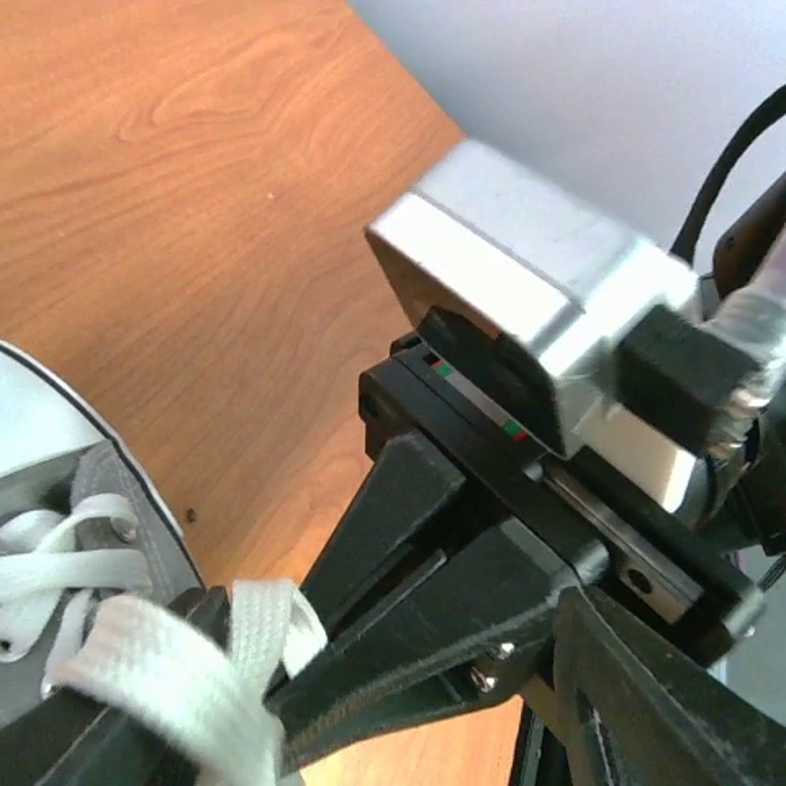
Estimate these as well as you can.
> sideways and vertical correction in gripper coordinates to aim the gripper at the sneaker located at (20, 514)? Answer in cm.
9.4 to the left / 2.3 down
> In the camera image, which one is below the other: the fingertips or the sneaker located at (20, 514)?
the fingertips
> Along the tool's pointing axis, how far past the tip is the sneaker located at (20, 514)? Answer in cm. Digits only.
6.0
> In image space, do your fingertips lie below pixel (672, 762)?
no
